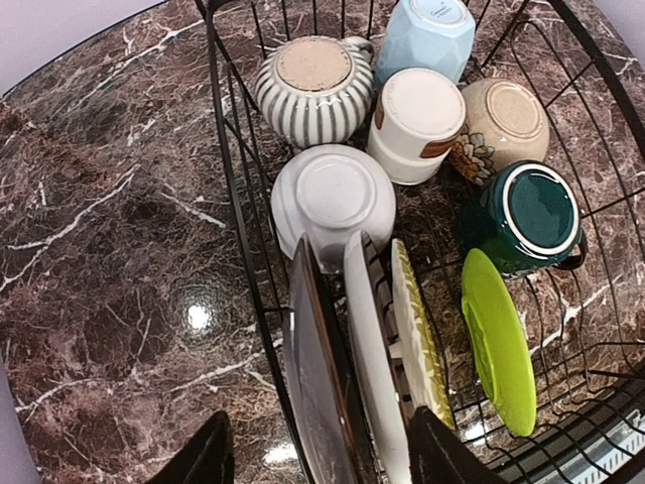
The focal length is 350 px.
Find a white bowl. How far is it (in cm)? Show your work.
Position in the image: (333, 192)
Endpoints: (275, 221), (393, 194)
Span in the image = √((393 - 275)² + (221 - 194)²) = 121 px
Real span ≈ 9.3 cm
Distance from the camera = focal length · real span / span in the image = 350 · 9.3 / 121 = 26.9 cm
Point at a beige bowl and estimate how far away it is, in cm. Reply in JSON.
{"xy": [505, 131], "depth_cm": 24.9}
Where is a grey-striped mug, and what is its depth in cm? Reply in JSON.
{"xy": [314, 86], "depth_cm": 24.3}
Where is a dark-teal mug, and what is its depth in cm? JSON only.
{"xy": [522, 219], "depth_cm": 21.2}
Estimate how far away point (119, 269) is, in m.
0.33
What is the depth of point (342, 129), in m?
0.27
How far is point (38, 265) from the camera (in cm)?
33.3
